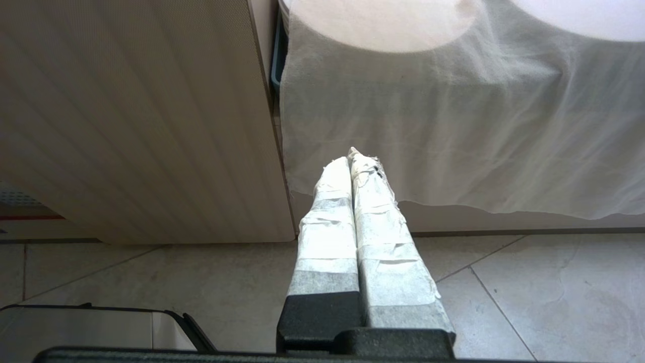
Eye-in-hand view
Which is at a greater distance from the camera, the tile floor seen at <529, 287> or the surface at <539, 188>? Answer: The tile floor seen at <529, 287>
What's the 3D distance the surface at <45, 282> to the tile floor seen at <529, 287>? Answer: 103.3 centimeters
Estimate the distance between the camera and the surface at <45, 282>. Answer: 69.0 centimeters
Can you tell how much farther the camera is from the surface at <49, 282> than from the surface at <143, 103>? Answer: 34.5 centimeters
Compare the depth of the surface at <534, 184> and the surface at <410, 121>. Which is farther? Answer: The surface at <534, 184>
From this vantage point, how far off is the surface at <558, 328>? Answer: 62.3 centimeters
